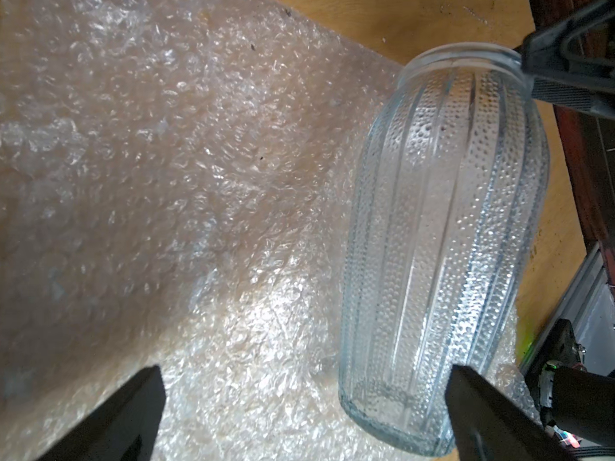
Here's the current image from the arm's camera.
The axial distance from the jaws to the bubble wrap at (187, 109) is 10.0 centimetres.
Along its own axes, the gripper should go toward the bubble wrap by 5.6 centimetres left and 6.2 centimetres up.
